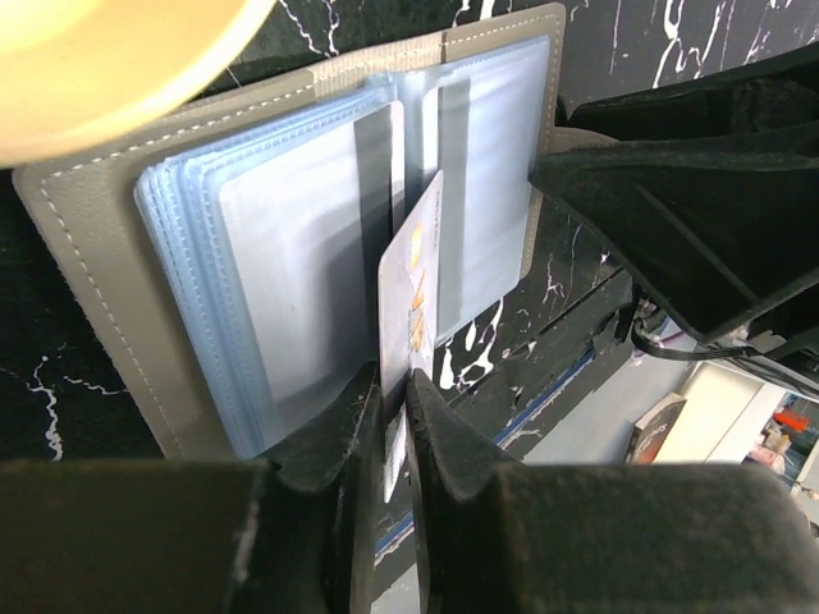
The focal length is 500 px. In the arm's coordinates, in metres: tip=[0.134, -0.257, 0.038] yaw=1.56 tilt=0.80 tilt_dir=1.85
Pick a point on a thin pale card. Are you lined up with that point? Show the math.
Thin pale card: pixel (407, 269)
Where the gripper would land if lowered vertically: (378, 362)
Error right in the image: about 0.003 m
Error up in the image: about 0.037 m
Image right, in the arm's axes = (cos(yaw), sin(yaw)) = (cos(1.56), sin(1.56)) = (0.011, 1.000)
Image up, in the arm's axes = (-sin(yaw), cos(yaw)) = (-1.000, 0.011)
Move = error right * image right + error up * image up = 0.003 * (0.011, 1.000) + 0.037 * (-1.000, 0.011) = (-0.037, 0.003) m
Target = tip + move = (0.134, -0.257) + (-0.037, 0.003) = (0.097, -0.254) m
Length of the move = sqrt((-0.037)^2 + 0.003^2) = 0.037 m
Lined up (within 0.02 m)? 0.037 >= 0.02, so no
